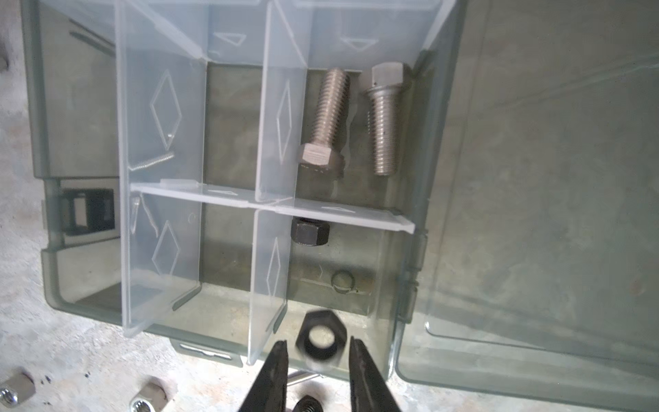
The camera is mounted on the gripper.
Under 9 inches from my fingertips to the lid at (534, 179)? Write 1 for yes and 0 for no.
1

